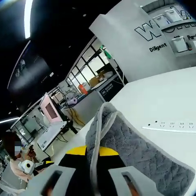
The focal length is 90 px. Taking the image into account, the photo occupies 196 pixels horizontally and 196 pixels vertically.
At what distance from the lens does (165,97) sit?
35.7 cm

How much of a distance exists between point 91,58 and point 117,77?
2068 millimetres

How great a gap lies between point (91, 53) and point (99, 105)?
2745 millimetres

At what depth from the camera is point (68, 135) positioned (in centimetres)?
263.5

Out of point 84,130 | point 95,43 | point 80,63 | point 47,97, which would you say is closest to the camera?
point 47,97

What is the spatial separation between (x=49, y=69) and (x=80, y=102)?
5.003ft

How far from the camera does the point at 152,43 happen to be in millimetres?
1434

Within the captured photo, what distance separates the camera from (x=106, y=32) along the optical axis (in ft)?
6.511

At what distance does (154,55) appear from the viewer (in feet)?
5.139

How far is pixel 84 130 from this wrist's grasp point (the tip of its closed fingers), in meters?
0.510

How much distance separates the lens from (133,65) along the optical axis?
6.924ft

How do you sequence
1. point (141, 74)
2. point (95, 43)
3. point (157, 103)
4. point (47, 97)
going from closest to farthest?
point (157, 103) < point (47, 97) < point (141, 74) < point (95, 43)

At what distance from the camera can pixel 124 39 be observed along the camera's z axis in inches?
72.58

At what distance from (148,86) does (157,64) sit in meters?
1.679

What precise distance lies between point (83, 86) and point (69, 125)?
1.890 m

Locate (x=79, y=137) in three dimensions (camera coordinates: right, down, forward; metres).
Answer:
(-0.125, 0.271, 0.547)

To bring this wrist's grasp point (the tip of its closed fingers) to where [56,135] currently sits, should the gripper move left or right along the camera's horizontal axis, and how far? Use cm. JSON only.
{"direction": "left", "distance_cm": 27.2}

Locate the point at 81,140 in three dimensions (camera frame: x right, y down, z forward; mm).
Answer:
(-101, 270, 498)

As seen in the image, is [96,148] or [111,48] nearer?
[96,148]

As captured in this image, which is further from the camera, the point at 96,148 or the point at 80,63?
the point at 80,63

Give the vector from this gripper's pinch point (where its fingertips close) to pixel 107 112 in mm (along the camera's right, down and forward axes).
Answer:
(11, -44, 7)

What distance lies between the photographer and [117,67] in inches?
92.72

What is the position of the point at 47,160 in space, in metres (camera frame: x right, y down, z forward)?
(-0.357, 0.438, 0.412)

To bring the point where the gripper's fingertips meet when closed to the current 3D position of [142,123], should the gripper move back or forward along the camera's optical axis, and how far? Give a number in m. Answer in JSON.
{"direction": "forward", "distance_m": 0.210}

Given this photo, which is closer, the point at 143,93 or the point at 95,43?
the point at 143,93

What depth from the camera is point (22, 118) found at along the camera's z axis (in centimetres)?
403.2

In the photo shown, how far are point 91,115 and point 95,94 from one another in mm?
497
